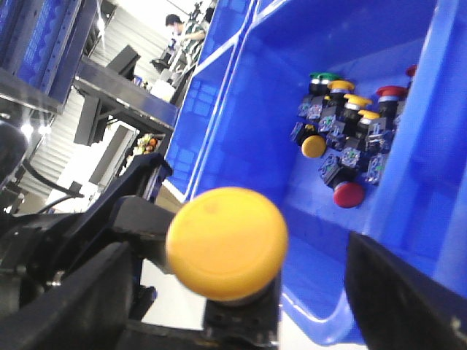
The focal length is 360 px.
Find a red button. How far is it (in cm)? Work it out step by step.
Location: (349, 193)
Opposite edges: (333, 195), (363, 195)
Size in pixels = 363 - 333 = 30 px
Physical size ≈ 3.6 cm
Distance = focal length · physical size / size in pixels = 360 · 3.6 / 30 = 43.2 cm
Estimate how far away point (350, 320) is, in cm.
19.2
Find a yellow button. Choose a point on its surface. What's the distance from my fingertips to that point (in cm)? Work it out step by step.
Where the fingertips would meet: pixel (238, 264), depth ≈ 11.7 cm
Yellow button: pixel (226, 246), depth ≈ 10.3 cm
Ahead = object depth - fingertip depth = 10.3 - 11.7 = -1.4 cm
Right of the fingertips ≈ -0.3 cm
Down from the fingertips ≈ -0.9 cm
Distance = √(ahead² + right² + down²) = √((-1.4)² + (-0.3)² + (-0.9)²) = 1.7 cm
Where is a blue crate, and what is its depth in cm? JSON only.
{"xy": [367, 43], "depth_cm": 50.9}
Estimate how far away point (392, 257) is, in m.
0.096
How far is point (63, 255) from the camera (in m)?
0.162
